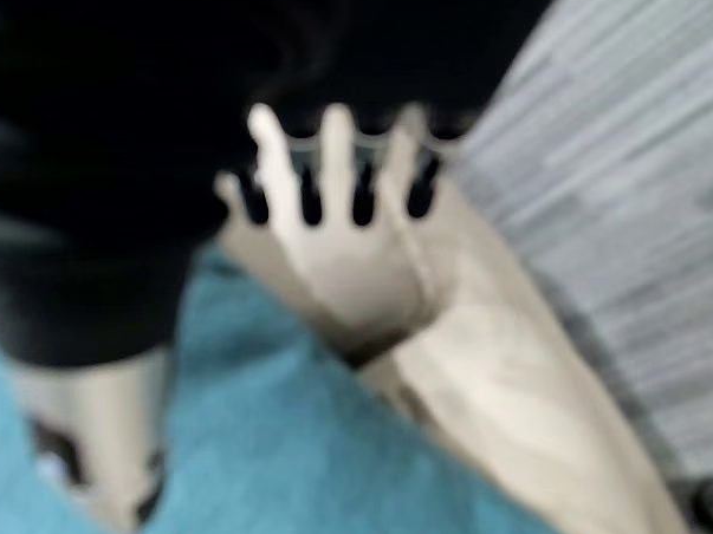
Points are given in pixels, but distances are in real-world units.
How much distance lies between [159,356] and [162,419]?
0.67 inches

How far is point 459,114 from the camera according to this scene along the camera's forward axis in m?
0.08

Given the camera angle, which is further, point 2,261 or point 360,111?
point 360,111

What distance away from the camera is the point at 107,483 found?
6.8 centimetres

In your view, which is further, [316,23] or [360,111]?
[360,111]

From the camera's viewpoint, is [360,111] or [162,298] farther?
[360,111]

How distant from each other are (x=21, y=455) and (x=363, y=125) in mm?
119

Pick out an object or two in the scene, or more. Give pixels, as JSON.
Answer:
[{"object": "cushion", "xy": [282, 454]}, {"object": "armrest", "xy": [481, 395]}]

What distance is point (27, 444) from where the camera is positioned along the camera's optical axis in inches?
3.66

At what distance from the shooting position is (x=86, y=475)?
0.216 ft

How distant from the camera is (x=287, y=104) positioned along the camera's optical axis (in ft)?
0.24

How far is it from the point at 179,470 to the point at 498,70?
0.403 ft

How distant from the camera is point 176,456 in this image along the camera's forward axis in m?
0.10

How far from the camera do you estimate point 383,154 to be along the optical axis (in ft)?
0.38

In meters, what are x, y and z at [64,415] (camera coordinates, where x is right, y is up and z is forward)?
(-0.048, -0.024, 0.059)

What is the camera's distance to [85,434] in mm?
62

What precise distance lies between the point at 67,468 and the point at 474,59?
0.10m

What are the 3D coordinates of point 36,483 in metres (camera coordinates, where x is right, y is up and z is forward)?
(-0.082, -0.055, 0.090)
